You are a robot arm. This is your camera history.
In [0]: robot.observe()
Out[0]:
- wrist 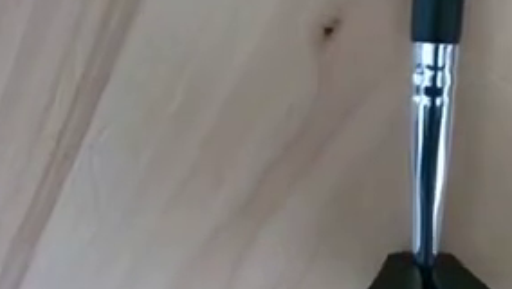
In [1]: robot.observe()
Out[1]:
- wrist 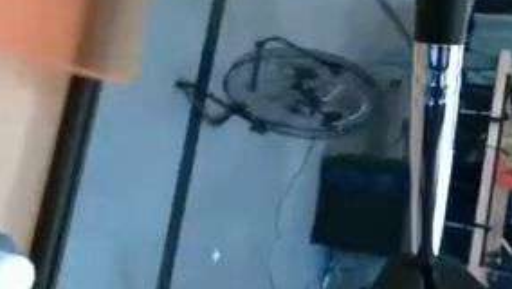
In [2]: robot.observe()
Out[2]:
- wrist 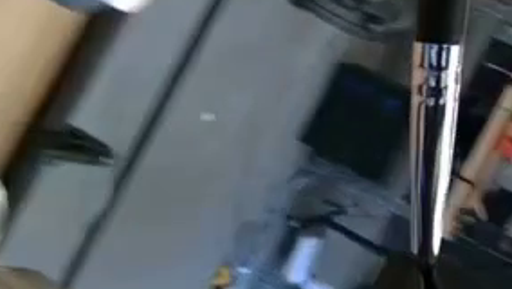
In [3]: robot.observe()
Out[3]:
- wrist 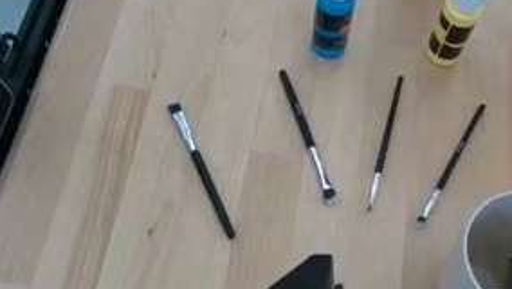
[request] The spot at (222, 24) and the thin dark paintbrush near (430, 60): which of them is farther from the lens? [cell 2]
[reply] the spot at (222, 24)
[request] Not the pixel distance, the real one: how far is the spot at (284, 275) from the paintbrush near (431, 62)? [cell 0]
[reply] 0.045 m
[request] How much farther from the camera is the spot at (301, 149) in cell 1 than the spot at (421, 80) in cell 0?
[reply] 2.742 m
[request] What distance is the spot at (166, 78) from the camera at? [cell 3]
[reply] 0.552 m
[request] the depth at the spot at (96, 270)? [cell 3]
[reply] 0.477 m
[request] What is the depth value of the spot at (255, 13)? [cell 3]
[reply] 0.584 m
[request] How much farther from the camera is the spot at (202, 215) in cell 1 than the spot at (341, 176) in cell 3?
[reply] 1.710 m
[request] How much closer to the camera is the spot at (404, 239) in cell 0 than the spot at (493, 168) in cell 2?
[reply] 2.861 m
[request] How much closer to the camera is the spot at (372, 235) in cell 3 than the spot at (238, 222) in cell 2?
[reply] 2.378 m
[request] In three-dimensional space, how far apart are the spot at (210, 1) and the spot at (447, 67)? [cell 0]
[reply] 0.037 m
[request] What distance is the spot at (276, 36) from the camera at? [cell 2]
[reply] 2.391 m
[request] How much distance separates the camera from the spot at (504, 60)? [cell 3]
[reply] 0.560 m
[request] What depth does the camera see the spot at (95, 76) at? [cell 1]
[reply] 0.554 m
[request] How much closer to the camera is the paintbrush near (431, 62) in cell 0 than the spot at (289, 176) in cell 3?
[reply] 0.422 m
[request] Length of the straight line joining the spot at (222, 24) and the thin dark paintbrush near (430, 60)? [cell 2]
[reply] 2.041 m
